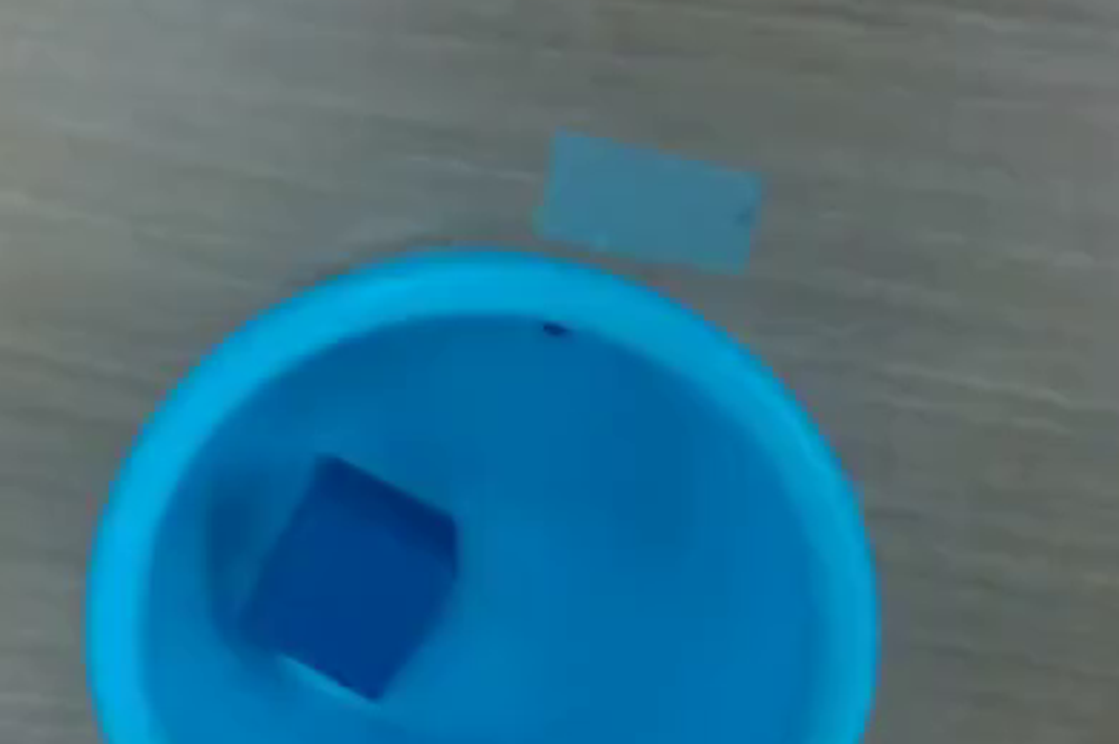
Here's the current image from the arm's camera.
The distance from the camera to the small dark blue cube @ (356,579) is 264 millimeters.
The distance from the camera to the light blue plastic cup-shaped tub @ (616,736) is 279 millimeters.
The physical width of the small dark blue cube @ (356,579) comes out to 27 millimeters.
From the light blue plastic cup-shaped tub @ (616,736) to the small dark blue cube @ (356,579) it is 51 millimeters.
